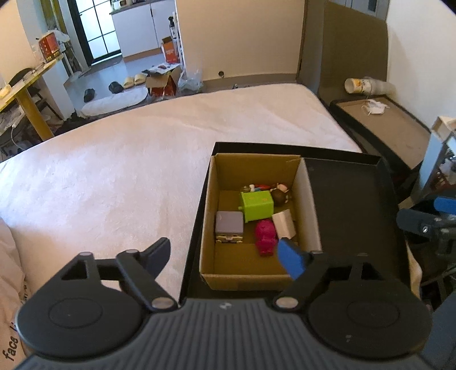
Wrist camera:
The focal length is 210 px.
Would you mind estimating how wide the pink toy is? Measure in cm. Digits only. 3.3
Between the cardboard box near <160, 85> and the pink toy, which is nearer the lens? pink toy
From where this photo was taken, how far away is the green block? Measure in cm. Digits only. 33.3
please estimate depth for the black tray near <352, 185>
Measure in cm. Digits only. 41.1
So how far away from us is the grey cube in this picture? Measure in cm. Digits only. 33.0
